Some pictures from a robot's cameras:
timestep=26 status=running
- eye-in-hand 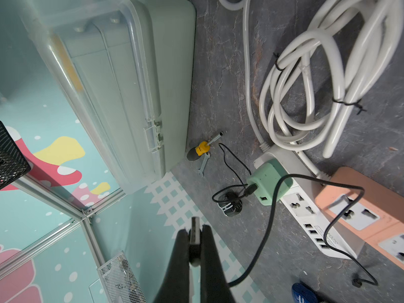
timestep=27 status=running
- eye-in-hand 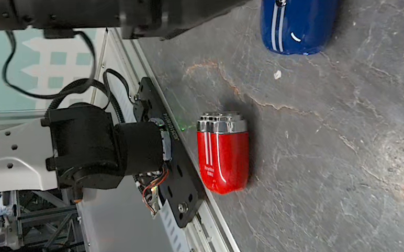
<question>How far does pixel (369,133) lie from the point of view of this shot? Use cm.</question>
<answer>~23.4cm</answer>
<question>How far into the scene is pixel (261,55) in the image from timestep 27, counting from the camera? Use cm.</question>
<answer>~31.1cm</answer>
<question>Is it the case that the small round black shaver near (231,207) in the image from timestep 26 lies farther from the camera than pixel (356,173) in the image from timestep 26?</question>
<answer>Yes</answer>
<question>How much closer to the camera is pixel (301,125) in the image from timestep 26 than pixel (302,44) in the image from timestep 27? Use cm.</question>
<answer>4.0cm</answer>
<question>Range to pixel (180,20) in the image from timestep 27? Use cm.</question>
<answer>~16.8cm</answer>
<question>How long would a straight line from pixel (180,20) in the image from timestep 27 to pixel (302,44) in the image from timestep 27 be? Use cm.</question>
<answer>~10.8cm</answer>
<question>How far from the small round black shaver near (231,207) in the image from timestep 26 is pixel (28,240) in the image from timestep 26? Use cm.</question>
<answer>~79.1cm</answer>
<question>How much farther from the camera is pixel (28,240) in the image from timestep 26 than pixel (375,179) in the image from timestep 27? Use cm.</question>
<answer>39.0cm</answer>
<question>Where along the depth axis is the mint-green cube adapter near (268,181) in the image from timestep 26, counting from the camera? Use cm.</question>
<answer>~22.3cm</answer>
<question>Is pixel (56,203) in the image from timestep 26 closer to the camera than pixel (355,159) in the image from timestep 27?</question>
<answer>No</answer>
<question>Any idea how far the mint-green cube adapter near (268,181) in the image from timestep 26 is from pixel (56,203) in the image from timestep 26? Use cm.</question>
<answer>~68.3cm</answer>
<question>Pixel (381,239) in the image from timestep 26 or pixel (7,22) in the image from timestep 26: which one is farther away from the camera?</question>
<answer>Pixel (7,22) in the image from timestep 26</answer>
